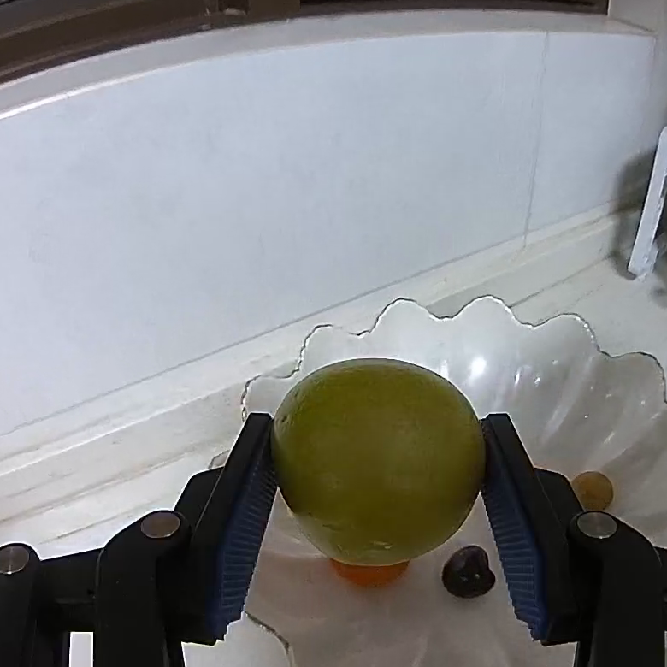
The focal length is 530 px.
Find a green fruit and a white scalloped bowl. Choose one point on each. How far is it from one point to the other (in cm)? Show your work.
Green fruit: pixel (375, 441), depth ≈ 9.1 cm
White scalloped bowl: pixel (423, 653), depth ≈ 21.4 cm
Gap across the image ≈ 15.4 cm
Depth gap = 21.4 − 9.1 = 12.3 cm
Total distance = √(gap across the image² + depth gap²) = √(15.4² + 12.3²) = 19.7 cm
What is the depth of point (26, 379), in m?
0.258
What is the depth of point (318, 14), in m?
0.318
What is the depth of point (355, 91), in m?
0.294
